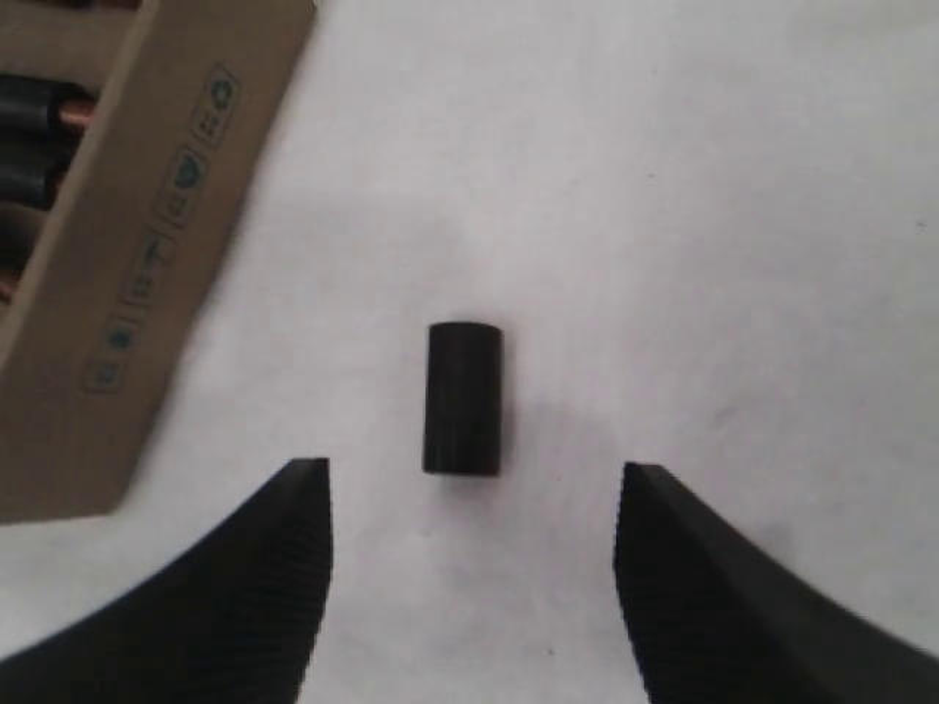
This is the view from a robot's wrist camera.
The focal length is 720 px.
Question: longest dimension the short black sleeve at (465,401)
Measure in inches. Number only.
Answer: 1.3

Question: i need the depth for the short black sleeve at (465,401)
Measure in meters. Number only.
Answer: 0.151

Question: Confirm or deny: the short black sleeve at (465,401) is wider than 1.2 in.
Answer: no

